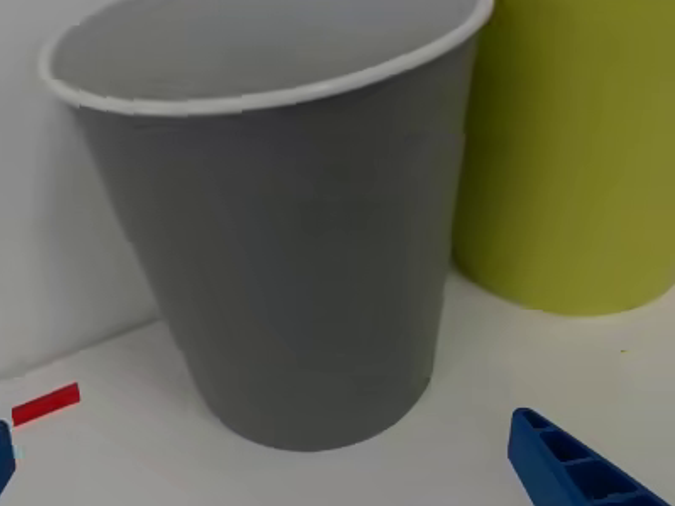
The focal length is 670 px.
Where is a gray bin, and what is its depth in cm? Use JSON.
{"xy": [290, 180], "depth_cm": 25.5}
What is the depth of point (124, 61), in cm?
37.3
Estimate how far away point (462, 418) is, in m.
0.382
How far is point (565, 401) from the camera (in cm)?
37.9
